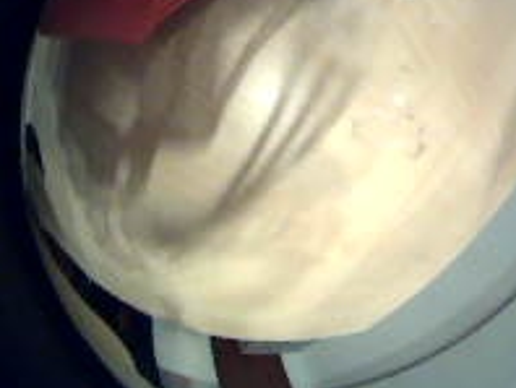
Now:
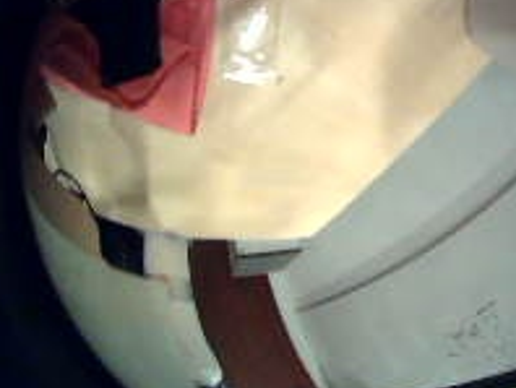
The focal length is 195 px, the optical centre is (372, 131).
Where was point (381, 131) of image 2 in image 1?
[478, 205]
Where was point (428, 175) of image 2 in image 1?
[476, 246]
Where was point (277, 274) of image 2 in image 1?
[292, 356]
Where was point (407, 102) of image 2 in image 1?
[503, 170]
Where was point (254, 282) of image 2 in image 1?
[264, 362]
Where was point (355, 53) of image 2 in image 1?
[486, 118]
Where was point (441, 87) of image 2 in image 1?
out of view
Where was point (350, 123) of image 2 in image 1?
[459, 200]
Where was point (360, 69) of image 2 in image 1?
[485, 136]
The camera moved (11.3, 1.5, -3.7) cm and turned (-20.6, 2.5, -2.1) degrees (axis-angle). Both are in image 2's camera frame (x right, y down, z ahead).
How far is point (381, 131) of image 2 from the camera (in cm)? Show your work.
Same point in image 1: (478, 205)
Lens distortion: too large to triangulate
Estimated depth ~ 29.3 cm
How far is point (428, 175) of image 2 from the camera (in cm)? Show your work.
Same point in image 1: (476, 246)
Lens distortion: too large to triangulate
Estimated depth ~ 77.2 cm
